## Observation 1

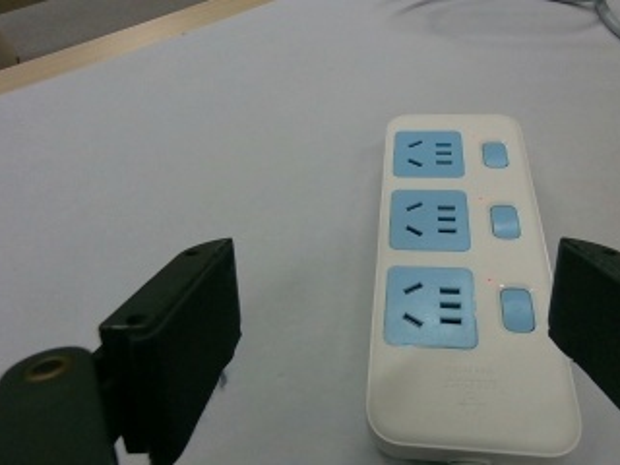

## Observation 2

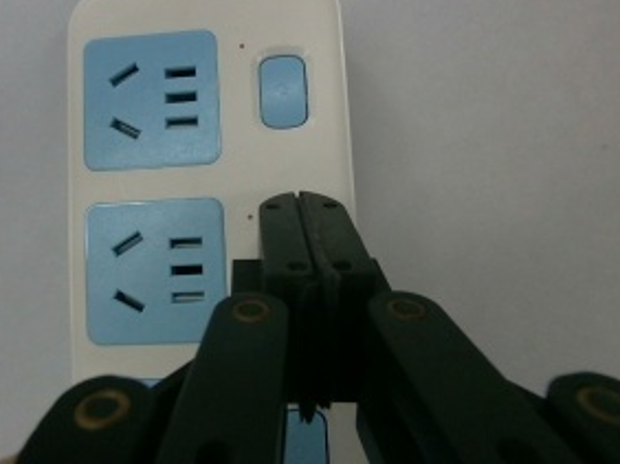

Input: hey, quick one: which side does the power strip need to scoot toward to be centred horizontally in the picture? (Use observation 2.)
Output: Right
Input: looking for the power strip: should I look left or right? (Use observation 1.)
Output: Right
